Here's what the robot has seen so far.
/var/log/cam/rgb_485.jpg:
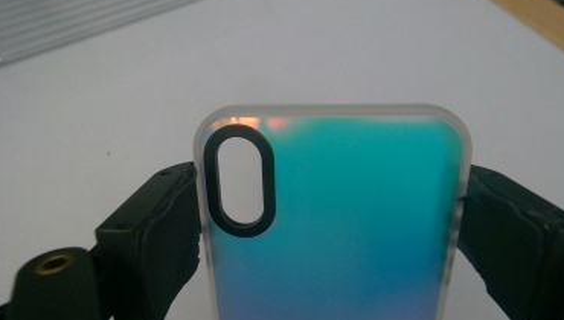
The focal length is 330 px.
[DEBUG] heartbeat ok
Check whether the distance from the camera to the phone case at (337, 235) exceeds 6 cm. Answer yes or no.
Yes

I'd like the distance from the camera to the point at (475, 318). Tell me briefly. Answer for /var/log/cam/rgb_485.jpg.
18 cm or so.

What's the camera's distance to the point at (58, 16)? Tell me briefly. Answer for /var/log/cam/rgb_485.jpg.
Roughly 27 cm.

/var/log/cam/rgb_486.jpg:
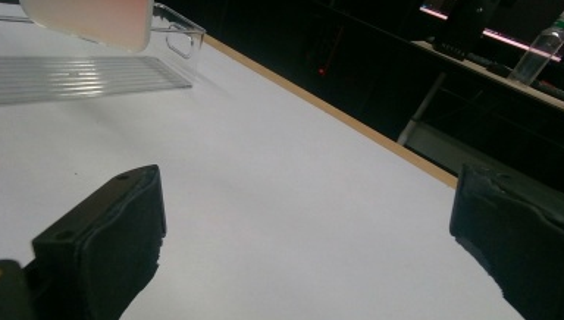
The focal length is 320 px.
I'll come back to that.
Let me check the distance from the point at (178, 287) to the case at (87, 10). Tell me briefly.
~17 cm

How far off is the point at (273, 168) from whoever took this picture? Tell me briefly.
Estimated at 32 cm.

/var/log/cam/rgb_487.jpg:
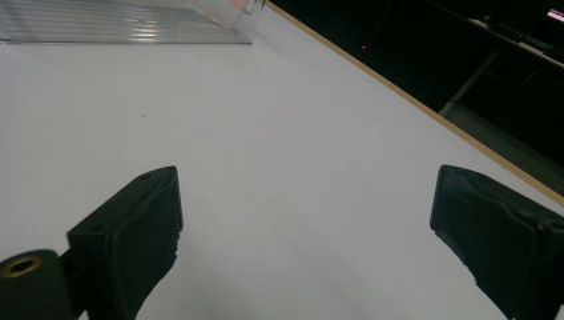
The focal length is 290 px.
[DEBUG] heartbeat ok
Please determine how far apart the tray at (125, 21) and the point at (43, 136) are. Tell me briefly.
My estimate is 19 cm.

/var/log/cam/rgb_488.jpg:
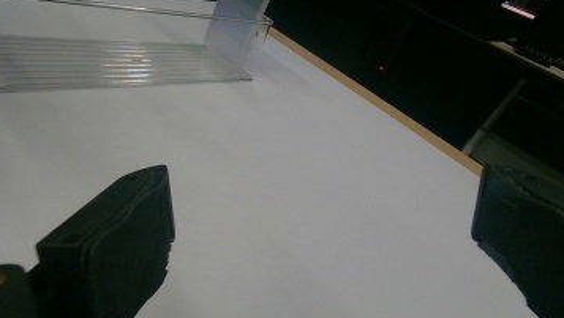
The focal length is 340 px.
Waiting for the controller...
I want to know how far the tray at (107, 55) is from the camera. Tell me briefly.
35 cm from the camera.

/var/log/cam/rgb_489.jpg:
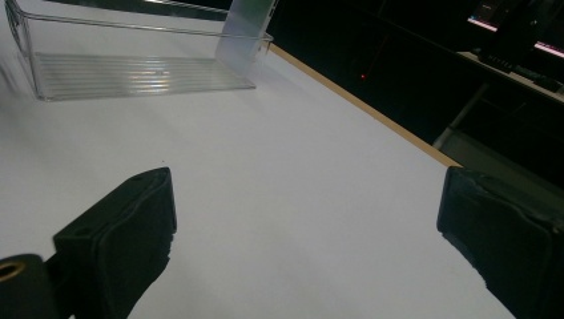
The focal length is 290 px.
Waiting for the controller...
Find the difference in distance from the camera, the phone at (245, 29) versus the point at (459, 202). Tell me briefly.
My estimate is 32 cm.

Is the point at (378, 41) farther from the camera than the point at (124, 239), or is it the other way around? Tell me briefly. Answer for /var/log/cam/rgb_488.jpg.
The point at (378, 41) is the more distant one.

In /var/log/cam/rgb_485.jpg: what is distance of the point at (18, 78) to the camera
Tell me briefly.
Maybe 24 cm.

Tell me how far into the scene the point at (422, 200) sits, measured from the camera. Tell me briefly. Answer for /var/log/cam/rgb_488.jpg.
It's 33 cm away.

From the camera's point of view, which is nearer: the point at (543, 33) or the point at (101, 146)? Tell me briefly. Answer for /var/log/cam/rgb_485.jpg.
I'd say the point at (101, 146).

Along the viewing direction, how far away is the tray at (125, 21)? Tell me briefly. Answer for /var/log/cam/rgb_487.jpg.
About 30 cm.

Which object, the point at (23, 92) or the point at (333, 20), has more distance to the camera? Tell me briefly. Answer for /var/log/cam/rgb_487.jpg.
Probably the point at (333, 20).

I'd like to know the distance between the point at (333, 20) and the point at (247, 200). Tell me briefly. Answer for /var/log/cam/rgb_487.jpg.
Best guess: 176 cm.

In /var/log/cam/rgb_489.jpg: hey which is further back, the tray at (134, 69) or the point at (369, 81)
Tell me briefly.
The point at (369, 81), I'd say.

